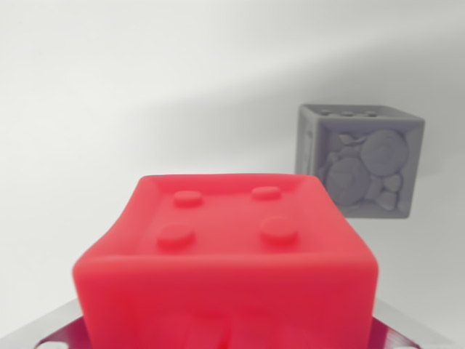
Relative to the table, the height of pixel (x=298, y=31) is 0 centimetres.
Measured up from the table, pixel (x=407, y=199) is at 5 centimetres.
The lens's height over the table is 23 centimetres.
